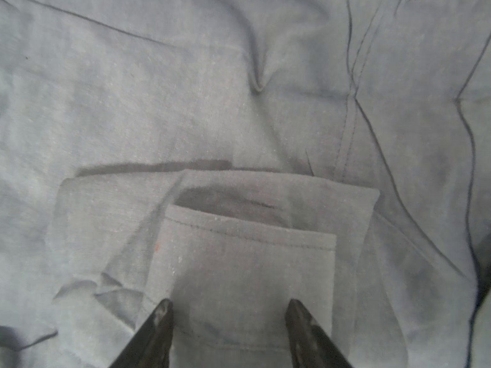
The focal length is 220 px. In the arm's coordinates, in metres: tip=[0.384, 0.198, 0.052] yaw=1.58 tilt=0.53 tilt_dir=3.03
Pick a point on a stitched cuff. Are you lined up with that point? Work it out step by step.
Stitched cuff: pixel (244, 258)
Where the gripper would land: (224, 309)
Offset right in the picture ≈ 0.008 m
Offset up in the picture ≈ 0.021 m
Picture right, in the arm's axes = (cos(yaw), sin(yaw)) = (cos(1.58), sin(1.58)) = (-0.009, 1.000)
Picture up, in the arm's axes = (-sin(yaw), cos(yaw)) = (-1.000, -0.009)
Move = offset right · picture right + offset up · picture up = 0.008 · (-0.009, 1.000) + 0.021 · (-1.000, -0.009) = (-0.021, 0.008) m
Goal = tip + move = (0.384, 0.198) + (-0.021, 0.008) = (0.363, 0.206) m
Length of the move = √((-0.021)² + 0.008²) = 0.022 m
Lined up (within 0.02 m)? 0.022 ≥ 0.02, so no
